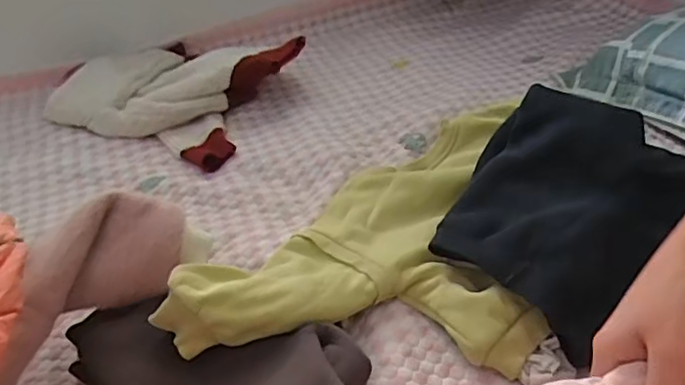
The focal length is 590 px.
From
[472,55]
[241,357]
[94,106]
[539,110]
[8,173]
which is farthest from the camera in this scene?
[472,55]

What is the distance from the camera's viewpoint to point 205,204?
802 millimetres

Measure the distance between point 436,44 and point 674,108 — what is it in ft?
1.54

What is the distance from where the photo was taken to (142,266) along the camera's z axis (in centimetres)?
57.2

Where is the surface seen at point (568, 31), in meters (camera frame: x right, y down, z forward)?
(0.461, -0.329, 1.196)

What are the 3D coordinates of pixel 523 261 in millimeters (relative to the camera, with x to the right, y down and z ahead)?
(177, 67, 572)

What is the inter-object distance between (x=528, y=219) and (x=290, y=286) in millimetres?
261

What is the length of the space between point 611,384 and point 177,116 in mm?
763

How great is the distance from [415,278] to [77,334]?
34.3 cm

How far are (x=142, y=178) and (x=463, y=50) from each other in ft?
2.16

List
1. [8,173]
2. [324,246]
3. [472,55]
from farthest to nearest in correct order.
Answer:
1. [472,55]
2. [8,173]
3. [324,246]

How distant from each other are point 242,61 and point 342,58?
0.28m

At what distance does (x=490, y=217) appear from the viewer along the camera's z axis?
0.63 metres

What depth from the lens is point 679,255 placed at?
35.6 centimetres

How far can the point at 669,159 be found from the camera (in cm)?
68.7

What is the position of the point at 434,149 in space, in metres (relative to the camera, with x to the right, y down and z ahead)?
(0.130, -0.061, 0.822)

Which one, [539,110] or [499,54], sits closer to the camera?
[539,110]

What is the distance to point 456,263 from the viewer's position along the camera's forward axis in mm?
602

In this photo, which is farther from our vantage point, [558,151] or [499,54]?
[499,54]

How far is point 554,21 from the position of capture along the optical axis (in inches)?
47.43

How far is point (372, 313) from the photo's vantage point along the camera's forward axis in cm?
60.9

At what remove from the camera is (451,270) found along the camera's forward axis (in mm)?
602

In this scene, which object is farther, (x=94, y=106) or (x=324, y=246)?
(x=94, y=106)
